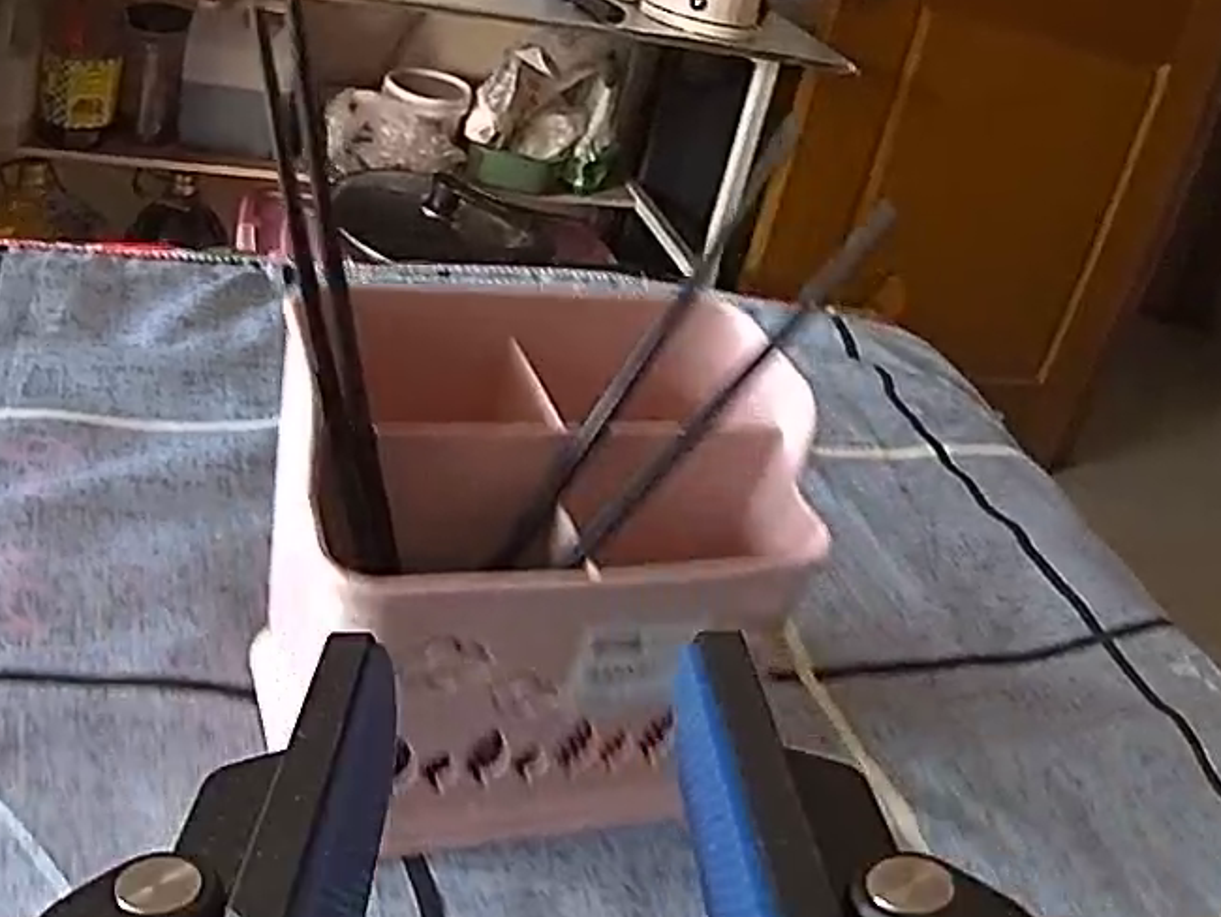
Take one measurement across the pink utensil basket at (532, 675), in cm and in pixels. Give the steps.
True size ≈ 17.1 cm
Edges: (531, 835), (548, 289)
Size in pixels = √((548 − 531)² + (835 − 289)²) = 546 px
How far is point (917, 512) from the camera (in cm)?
55.1
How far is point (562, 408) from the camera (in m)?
0.367
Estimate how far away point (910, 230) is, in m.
1.689
